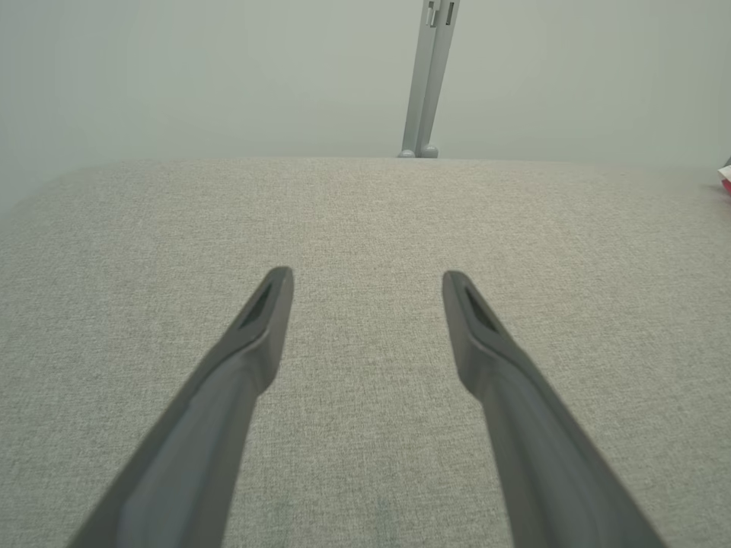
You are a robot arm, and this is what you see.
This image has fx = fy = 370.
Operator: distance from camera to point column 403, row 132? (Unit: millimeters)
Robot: 708 mm
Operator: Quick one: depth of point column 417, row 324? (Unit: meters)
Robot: 0.250 m
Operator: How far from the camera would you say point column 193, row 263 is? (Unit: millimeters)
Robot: 275 mm
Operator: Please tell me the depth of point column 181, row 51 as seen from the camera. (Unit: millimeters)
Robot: 539 mm
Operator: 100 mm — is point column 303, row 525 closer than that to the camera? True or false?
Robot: False
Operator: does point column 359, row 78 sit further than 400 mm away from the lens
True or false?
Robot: True
